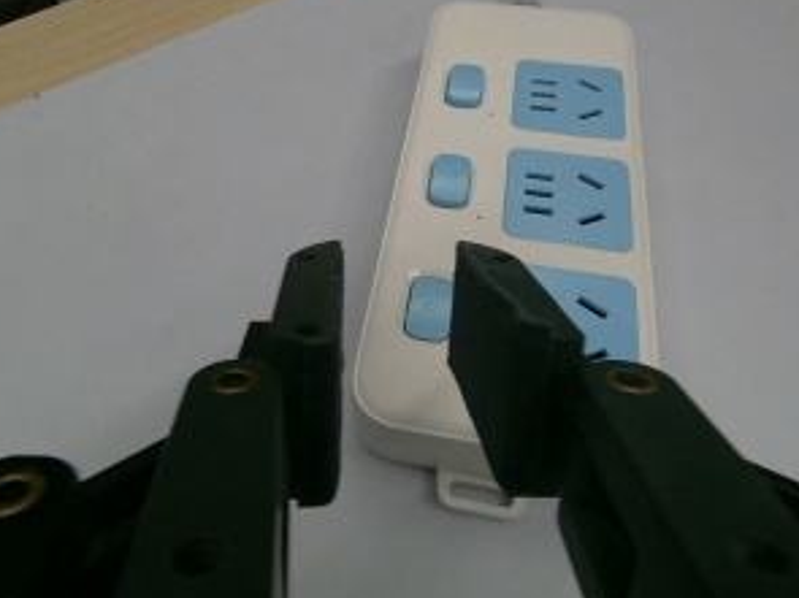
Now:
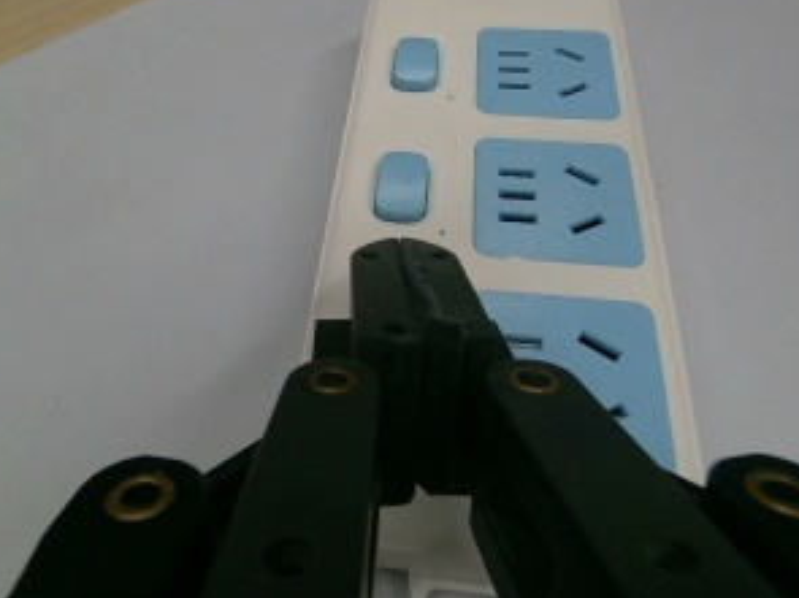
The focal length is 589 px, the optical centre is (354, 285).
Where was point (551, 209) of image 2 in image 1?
[564, 205]
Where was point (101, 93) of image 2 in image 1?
[198, 92]
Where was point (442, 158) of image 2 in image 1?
[482, 161]
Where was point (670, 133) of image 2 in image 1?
[671, 154]
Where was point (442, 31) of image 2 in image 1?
[488, 60]
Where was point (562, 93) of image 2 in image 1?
[580, 116]
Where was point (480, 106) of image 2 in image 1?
[515, 123]
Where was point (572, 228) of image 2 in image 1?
[580, 221]
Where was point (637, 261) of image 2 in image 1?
[628, 248]
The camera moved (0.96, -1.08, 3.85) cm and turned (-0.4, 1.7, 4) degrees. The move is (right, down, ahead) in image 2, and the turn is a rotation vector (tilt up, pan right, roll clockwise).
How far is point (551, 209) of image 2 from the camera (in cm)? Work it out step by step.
In image 1: (564, 205)
Lens distortion: small
Corrected for the turn = (564, 205) rotated by (0.4, -1.7, -4) degrees = (539, 188)
Parallax in y = 188 - 209 = -21 px
Pixels from centre = 188 - 285 = -97 px
Depth = (focal length × move down - pixels from centre × move ahead) / parallax = (589 × (-1.08) - (-97) × 3.85) / (-21) = (-636.12 - (-373.45)) / (-21) = -262.67 / (-21) = 12.5 cm
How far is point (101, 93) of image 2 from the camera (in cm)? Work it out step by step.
In image 1: (198, 92)
Lens distortion: small
Corrected for the turn = (198, 92) rotated by (0.4, -1.7, -4) degrees = (165, 98)
Parallax in x = 165 - 101 = 64 px
Pixels from centre = 165 - 354 = -189 px
Depth = (focal length × move right - pixels from centre × move ahead) / parallax = (589 × 0.96 - (-189) × 3.85) / 64 = (565.44 - (-727.65)) / 64 = 1293.09 / 64 = 20.2 cm
